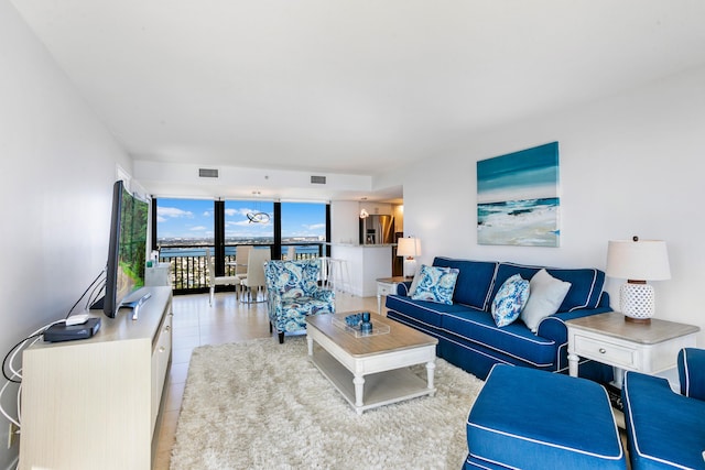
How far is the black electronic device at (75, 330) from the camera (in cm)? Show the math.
Edges: (42, 336), (100, 326)
True size ≈ 27.7 cm
Apparent size = √((100 - 42)² + (336 - 326)²) = 59 px
Focal length ≈ 340 px
Depth = focal length × true size / apparent size = 340 × 27.7 / 59 = 159.6 cm
